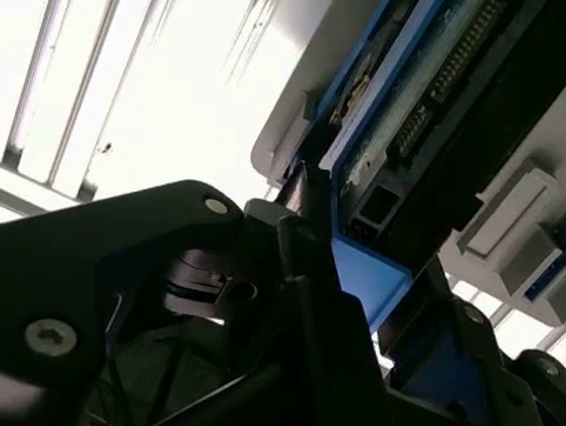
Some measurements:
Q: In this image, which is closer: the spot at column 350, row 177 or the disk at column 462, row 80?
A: the disk at column 462, row 80
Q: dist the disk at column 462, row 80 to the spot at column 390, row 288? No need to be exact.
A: 2 inches
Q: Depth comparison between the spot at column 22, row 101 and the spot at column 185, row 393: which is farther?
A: the spot at column 185, row 393
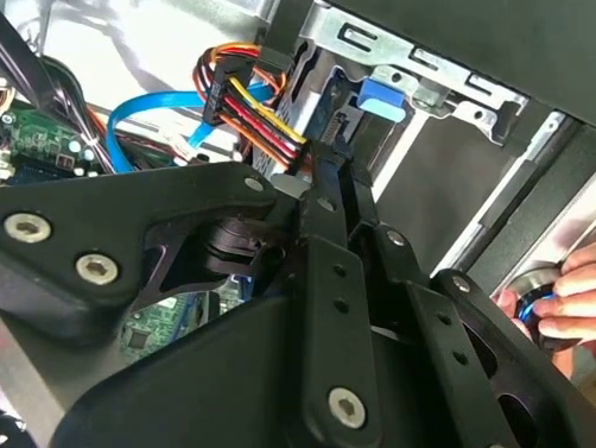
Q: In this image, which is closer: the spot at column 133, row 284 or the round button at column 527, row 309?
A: the spot at column 133, row 284
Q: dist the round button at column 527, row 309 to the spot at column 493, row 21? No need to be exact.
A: 14 inches
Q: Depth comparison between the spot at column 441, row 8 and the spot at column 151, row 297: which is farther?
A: the spot at column 441, row 8
